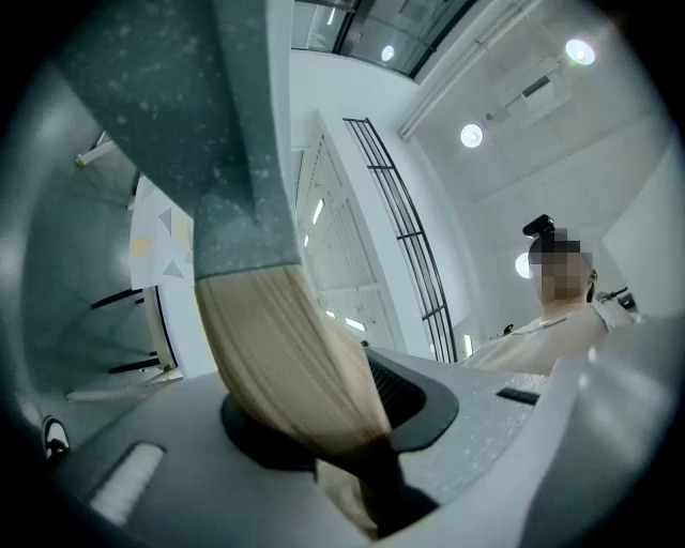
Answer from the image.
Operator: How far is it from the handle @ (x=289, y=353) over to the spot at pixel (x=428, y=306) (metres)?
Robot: About 3.21 m apart.
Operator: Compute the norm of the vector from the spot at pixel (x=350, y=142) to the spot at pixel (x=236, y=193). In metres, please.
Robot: approx 3.58 m
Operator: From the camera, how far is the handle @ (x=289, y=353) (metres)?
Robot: That's 0.06 m.
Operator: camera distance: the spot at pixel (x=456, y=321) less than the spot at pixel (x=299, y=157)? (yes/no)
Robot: yes
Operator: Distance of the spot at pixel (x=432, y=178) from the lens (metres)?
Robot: 3.57 m, roughly.
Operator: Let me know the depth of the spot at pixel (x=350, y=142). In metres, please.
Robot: It's roughly 2.65 m from the lens.
